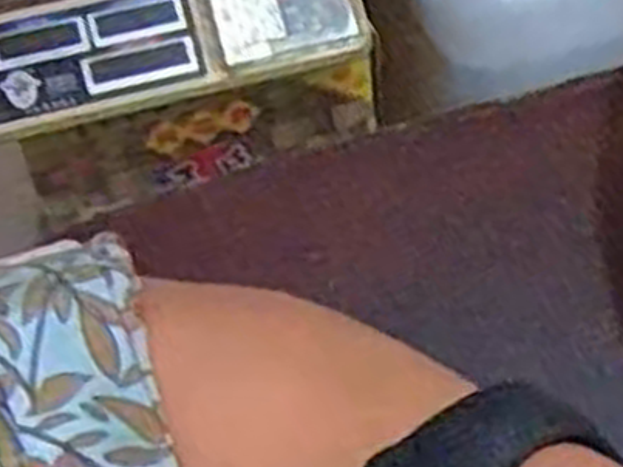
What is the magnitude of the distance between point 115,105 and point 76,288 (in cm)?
67.8

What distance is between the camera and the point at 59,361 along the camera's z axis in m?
0.275

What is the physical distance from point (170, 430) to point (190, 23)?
27.60 inches

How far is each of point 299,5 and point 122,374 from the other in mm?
731

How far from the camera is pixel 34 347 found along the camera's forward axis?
0.276 meters

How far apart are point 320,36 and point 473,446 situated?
2.478ft

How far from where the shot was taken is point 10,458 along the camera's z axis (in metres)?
0.265

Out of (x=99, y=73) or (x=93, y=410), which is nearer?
(x=93, y=410)

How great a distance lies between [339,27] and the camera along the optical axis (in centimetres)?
95.8

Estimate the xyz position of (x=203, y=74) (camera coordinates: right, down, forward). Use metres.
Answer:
(-0.083, -0.122, 0.942)

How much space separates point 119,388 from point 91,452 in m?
0.015

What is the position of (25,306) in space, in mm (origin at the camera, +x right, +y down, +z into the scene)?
(-65, 17, 284)

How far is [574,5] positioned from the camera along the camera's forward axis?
102.7 centimetres

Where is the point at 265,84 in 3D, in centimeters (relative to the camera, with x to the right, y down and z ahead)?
(-3.7, -11.9, 97.2)

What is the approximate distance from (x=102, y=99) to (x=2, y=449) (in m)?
0.695

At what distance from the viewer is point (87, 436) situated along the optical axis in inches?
10.68

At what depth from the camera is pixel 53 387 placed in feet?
0.891

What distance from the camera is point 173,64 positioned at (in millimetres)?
940

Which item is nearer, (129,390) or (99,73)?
(129,390)

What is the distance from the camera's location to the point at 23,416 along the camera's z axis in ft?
0.879
